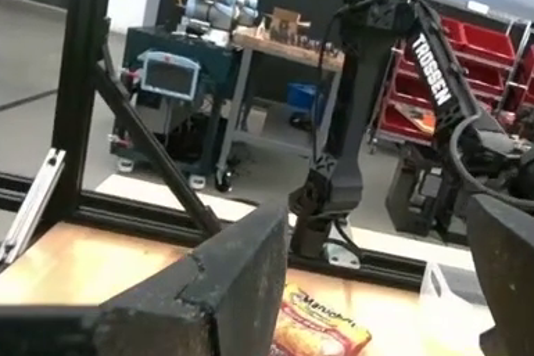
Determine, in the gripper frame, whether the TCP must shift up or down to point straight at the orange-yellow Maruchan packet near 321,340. down
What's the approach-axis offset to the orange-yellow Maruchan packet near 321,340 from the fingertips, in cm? 28.0 cm
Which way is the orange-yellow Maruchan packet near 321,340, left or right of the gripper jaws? left
